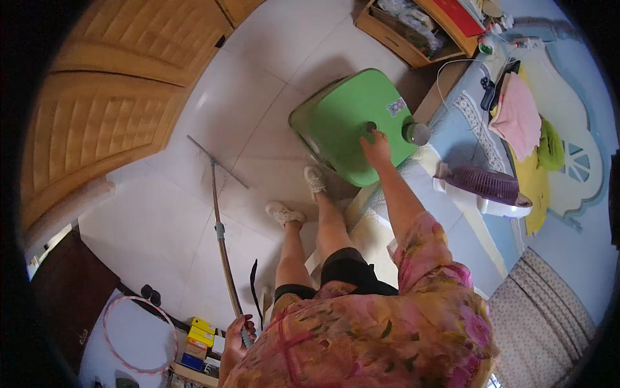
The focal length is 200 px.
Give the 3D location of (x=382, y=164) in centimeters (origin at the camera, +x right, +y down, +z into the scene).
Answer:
(13.3, -7.8, 42.2)

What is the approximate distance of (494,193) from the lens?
16.59 inches

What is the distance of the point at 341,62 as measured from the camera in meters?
0.879

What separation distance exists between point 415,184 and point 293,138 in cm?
63.6

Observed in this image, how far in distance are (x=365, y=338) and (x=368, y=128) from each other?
533mm

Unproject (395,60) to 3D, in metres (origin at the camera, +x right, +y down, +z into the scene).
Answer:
(0.421, -0.796, 0.869)

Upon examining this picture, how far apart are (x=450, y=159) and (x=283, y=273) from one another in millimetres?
745

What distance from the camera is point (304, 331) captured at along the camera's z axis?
205mm

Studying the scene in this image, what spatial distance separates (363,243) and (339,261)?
18.5 cm

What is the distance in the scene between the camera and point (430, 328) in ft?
0.381

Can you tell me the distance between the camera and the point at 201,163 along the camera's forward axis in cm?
93.0

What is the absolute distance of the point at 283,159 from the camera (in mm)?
998

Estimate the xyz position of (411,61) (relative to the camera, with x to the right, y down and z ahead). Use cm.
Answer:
(46.9, -72.7, 77.8)

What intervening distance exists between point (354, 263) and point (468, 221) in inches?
25.66

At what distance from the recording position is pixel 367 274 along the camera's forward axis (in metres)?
0.534

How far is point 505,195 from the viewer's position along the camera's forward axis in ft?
1.326

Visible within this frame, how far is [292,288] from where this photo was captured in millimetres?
586
